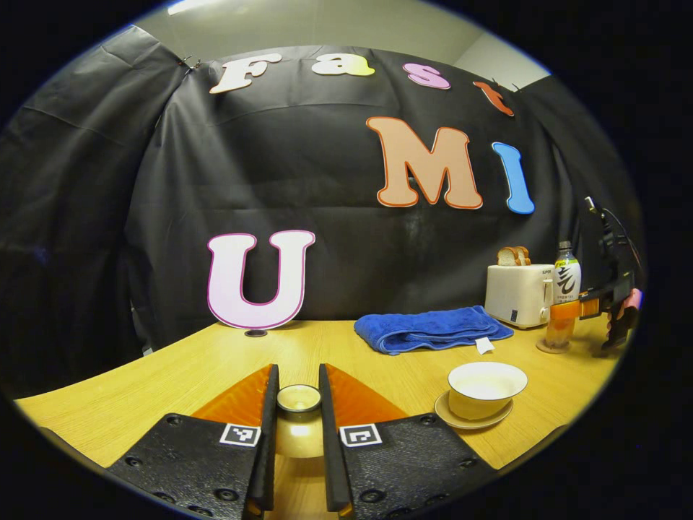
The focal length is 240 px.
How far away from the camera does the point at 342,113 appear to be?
1.839 feet

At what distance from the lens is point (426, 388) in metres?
0.25

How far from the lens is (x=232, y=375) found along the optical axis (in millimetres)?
255

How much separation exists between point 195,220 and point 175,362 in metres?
0.45

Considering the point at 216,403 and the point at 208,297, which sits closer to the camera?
the point at 216,403

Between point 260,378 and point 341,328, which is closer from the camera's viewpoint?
point 260,378

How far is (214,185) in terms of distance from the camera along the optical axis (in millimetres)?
560

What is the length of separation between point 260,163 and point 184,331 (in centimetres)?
58.2

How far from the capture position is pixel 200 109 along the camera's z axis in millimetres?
514

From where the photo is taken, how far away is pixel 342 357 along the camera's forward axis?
367 millimetres

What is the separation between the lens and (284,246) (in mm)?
597

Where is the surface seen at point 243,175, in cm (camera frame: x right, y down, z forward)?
(-28.7, -28.2, 58.2)

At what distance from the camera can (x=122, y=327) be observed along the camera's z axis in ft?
1.21

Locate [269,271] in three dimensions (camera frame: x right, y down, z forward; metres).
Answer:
(-0.208, 0.037, 0.603)

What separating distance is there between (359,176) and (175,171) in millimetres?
530

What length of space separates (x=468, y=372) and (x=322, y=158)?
619 millimetres

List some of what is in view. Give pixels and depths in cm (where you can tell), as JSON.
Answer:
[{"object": "open cup", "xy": [484, 390]}, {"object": "worktop", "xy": [157, 383], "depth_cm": 17.6}, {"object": "lid", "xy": [299, 398], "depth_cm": 10.5}]
